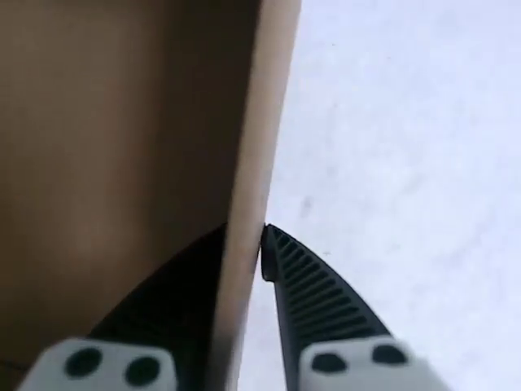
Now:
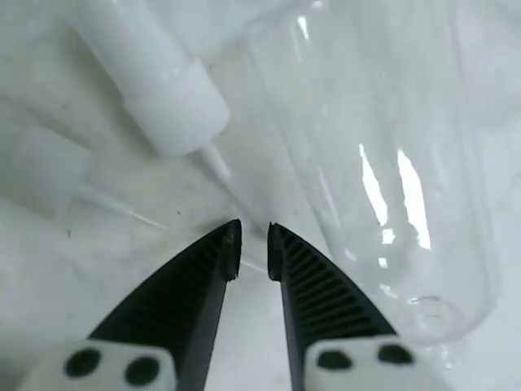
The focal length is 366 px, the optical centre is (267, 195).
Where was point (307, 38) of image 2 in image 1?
out of view
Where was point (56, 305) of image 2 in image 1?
out of view
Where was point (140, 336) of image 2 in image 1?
on the gripper
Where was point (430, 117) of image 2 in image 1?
out of view
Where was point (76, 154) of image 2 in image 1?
out of view
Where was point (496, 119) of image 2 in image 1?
out of view
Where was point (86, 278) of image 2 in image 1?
out of view
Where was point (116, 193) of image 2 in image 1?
out of view
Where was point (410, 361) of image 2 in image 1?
on the gripper
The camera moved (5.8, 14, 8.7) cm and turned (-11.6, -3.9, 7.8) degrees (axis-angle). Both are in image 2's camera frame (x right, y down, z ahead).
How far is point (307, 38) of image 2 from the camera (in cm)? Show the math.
Match in image 1: out of view, so can't triangulate
Depth: about 11.7 cm
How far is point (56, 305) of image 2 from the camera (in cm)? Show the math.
Match in image 1: out of view, so can't triangulate
Depth: about 14.3 cm
